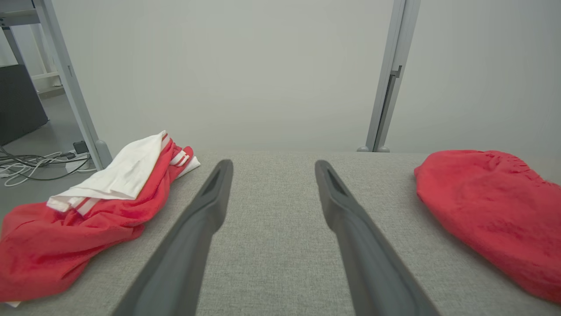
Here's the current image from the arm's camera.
Can you tell if the spot at <75, 71> is more than 50 centimeters away from the camera?
yes
Find the distance between the spot at <59, 161> and the camera. Measure in centimetres. Roughly is fine.
110 centimeters, roughly.
Depth-wise, how much farther is the spot at <269, 52> than the spot at <100, 195>, in centimetres? Roughly is fine.
Something like 38 centimeters.
Please tell me the depth of the spot at <486, 196> as seen from the camera. Measure in centimetres. Roughly is fine.
Its depth is about 22 centimeters.
How far is the spot at <140, 111> from me, looking through this camera, in centimetres? Roughly is fine.
The depth is 73 centimeters.
Where along the depth axis is the spot at <163, 140>, counting from the camera, in centimetres? Roughly is fine.
About 34 centimeters.
Kindly provide the distance between the spot at <163, 140> and the spot at <140, 111>. Measure in centimetres. Roughly is fine.
Around 50 centimeters, point to point.
